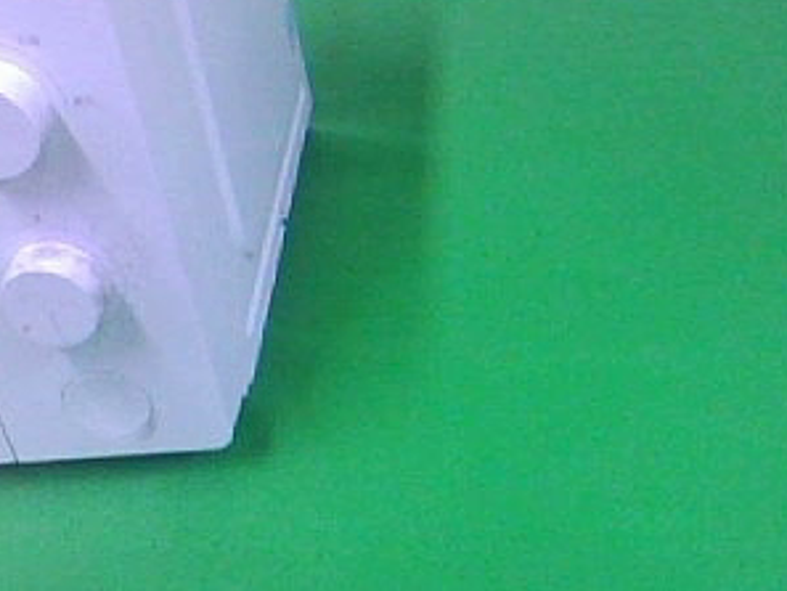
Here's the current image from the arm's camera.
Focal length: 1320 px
Query: Estimate the round button at pixel [51, 298]'s real width, not how big it looks in the image. Reply in plain English.
Result: My estimate is 3.5 centimeters.
Query: From where this photo was taken, how far away is the round button at pixel [51, 298]? Reply in plain English.
Result: Depth: 47.6 centimeters.
